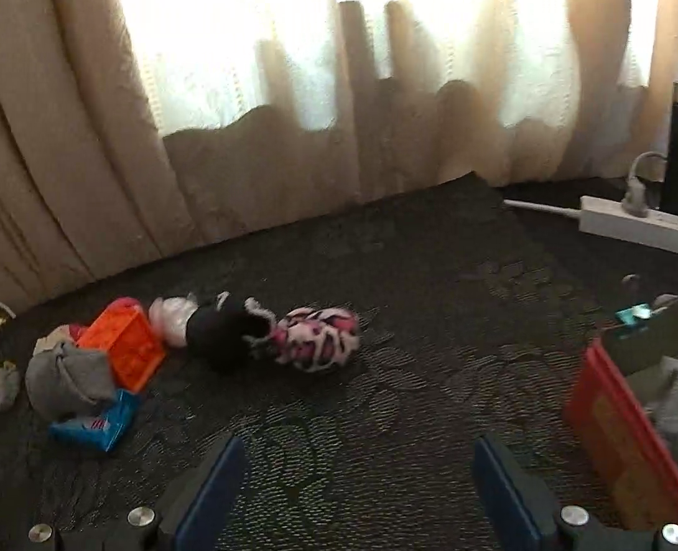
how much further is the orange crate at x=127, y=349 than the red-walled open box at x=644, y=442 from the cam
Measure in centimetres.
16.0 cm.
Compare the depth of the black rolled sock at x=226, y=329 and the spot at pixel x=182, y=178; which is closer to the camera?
The black rolled sock at x=226, y=329.
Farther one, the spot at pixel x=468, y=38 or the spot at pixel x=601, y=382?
The spot at pixel x=468, y=38.
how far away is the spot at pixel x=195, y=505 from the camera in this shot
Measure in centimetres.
7.1 cm.
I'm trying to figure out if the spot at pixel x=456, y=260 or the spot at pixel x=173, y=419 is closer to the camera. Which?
The spot at pixel x=173, y=419.
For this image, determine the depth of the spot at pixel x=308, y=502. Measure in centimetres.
17.6 cm.
